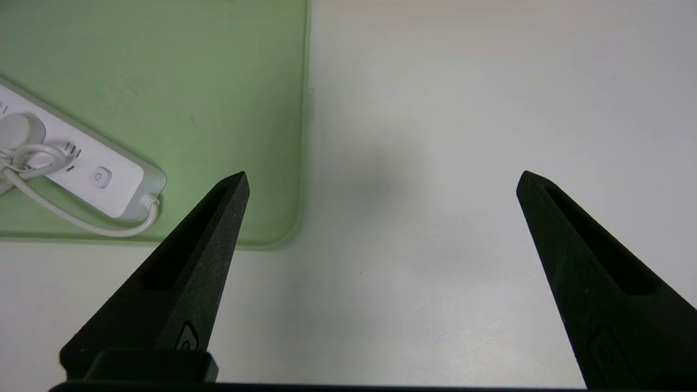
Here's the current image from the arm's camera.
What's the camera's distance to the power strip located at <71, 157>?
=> 0.294 metres
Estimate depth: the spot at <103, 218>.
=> 0.319 metres
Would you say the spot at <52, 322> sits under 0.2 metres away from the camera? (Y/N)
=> N
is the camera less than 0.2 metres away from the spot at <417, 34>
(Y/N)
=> N
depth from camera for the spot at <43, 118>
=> 0.300 metres
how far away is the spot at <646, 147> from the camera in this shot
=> 0.274 metres
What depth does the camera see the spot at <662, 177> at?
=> 0.270 metres
